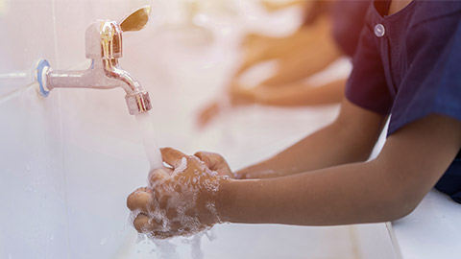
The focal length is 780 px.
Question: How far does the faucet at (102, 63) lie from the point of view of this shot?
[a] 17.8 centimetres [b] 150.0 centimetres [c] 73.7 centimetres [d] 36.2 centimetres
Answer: [c] 73.7 centimetres

